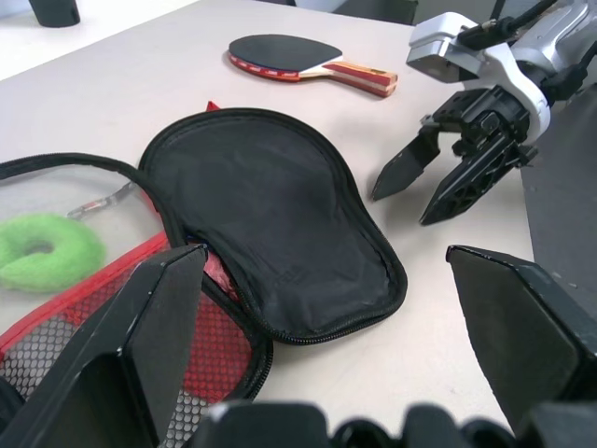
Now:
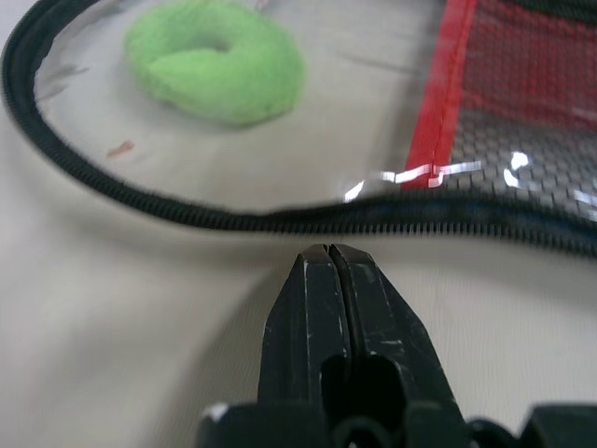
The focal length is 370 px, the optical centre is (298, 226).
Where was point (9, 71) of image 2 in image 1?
out of view
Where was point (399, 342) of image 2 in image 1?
on the gripper
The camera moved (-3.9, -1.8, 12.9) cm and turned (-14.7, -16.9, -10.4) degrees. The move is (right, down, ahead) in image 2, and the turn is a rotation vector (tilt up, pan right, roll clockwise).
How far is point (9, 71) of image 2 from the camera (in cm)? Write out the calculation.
Same point in image 1: out of view, so can't triangulate
Estimated depth ~ 12.0 cm
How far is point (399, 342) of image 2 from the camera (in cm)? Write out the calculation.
Same point in image 1: it moves with the camera, so can't triangulate
Estimated depth ~ 6.1 cm
